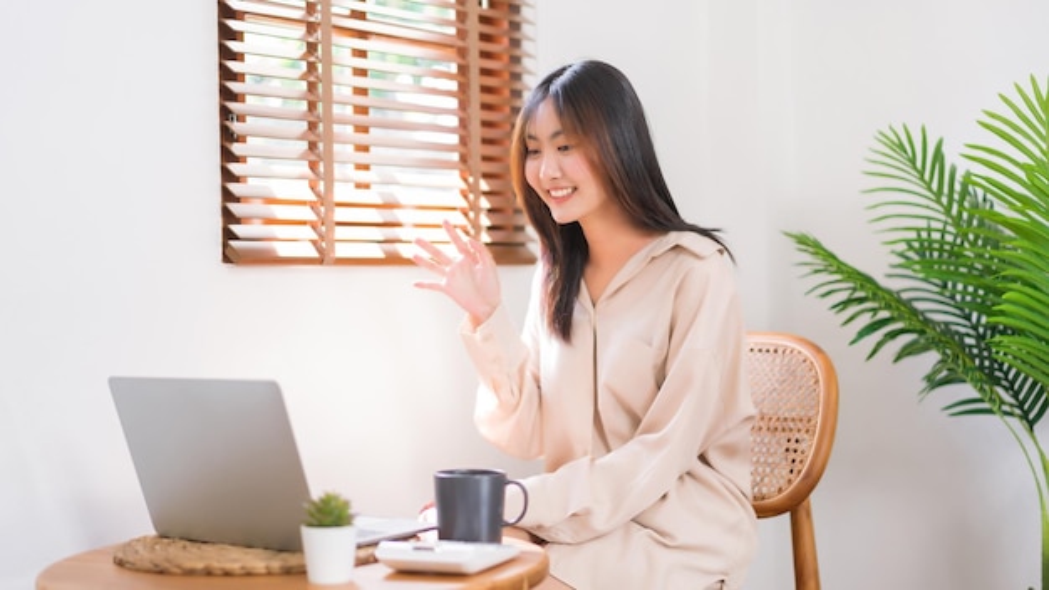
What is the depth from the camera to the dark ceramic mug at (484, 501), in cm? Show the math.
Edge pixels: (435, 505), (527, 505)
True span across the line of sight ≈ 11.7 cm
Apparent span = 527 − 435 = 92 px
Focal length ≈ 1400 px
Distance from the camera = focal length × true span ÷ apparent span = 1400 × 11.7 ÷ 92 = 178.0 cm
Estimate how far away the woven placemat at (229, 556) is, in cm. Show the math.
Edge pixels: (116, 548), (376, 561)
True span across the line of sight ≈ 32.5 cm
Apparent span = √((376 − 116)² + (561 − 548)²) = 260 px
Distance from the camera = focal length × true span ÷ apparent span = 1400 × 32.5 ÷ 260 = 175.0 cm
